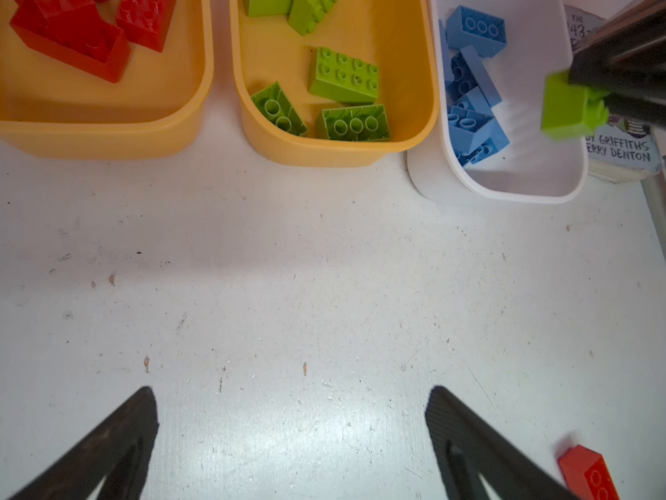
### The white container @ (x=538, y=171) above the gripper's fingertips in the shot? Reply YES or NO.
YES.

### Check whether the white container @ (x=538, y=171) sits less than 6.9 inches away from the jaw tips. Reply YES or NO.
NO

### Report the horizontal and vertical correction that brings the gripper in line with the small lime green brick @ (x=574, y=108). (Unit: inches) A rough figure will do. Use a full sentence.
Depth aside, aligning with the small lime green brick @ (x=574, y=108) needs a move of 6 inches to the right and 3 inches up.

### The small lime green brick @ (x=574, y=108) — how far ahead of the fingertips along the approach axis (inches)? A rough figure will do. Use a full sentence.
Along where the gripper points, the separation between its tips and the small lime green brick @ (x=574, y=108) is 4 inches.

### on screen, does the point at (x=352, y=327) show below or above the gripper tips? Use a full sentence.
The point at (x=352, y=327) appears above the gripper tips in the 2D image.

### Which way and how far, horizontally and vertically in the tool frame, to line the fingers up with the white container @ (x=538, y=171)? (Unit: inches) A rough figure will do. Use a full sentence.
In the end effector's frame, pointing the fingers straight at the white container @ (x=538, y=171) calls for a shift of 10 inches to the right and 1 inch up.

